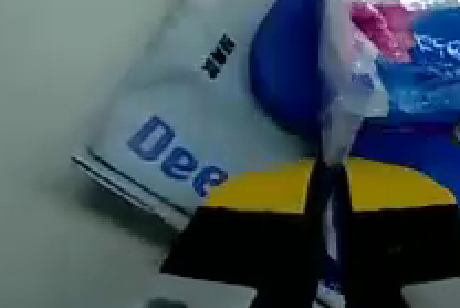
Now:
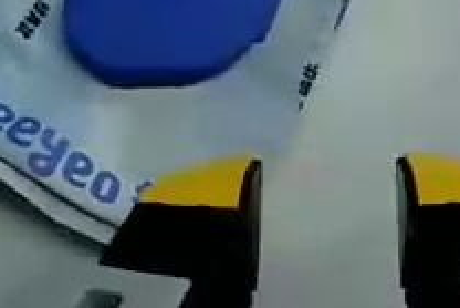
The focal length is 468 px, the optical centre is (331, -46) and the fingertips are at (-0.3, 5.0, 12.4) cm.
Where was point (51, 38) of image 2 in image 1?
[238, 82]
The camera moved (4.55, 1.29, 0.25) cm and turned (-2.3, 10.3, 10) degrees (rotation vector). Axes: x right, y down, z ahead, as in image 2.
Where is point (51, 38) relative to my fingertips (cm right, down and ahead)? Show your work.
Same point in image 1: (238, 82)
Lens distortion: too large to triangulate
Depth ≈ 13.5 cm
Right of the camera ≈ -9.4 cm
Down from the camera ≈ 2.8 cm
Offset = (right, down, depth) - fingertips = (-9.4, 2.8, 13.5) - (-0.3, 5.0, 12.4) = (-9.1, -2.2, 1.1) cm
Between the fingers? no
